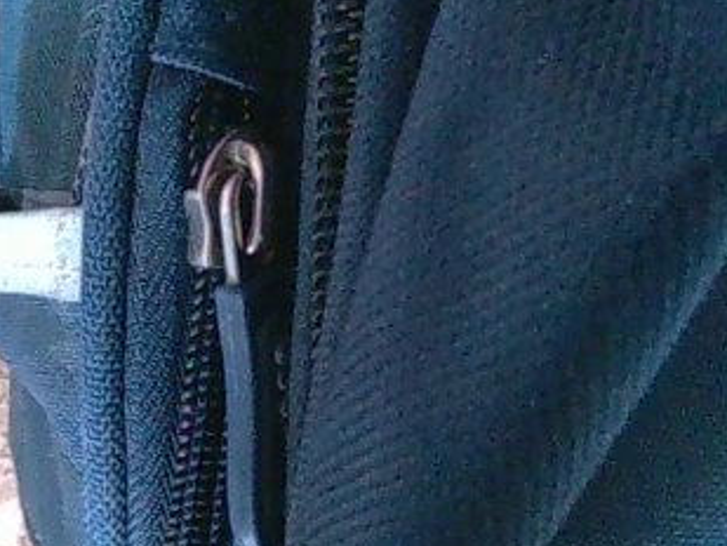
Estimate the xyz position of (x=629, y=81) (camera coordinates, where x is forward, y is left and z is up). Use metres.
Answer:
(0.065, -0.018, 0.013)

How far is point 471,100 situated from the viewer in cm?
6.8

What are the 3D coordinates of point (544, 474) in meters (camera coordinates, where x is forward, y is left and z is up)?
(0.066, -0.013, -0.014)

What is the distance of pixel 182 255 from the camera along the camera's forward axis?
9.5 cm

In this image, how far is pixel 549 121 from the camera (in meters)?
0.066

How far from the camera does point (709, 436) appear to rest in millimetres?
103

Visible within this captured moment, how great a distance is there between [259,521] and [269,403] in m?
0.013

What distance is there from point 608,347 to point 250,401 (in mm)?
41

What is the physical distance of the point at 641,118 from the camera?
6.5cm

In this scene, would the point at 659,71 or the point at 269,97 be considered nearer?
the point at 659,71

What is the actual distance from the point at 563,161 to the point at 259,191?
0.036 m

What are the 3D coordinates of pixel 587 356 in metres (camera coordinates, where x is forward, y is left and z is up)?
(0.065, -0.016, -0.006)

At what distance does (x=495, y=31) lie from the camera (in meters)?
0.068

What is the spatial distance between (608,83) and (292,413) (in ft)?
0.148

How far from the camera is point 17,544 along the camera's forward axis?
67.5 centimetres

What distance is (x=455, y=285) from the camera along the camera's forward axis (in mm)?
67

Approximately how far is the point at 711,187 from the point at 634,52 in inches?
0.42

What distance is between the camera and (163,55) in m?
0.092

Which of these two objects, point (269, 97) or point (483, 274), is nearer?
point (483, 274)

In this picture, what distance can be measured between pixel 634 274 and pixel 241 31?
0.048 m
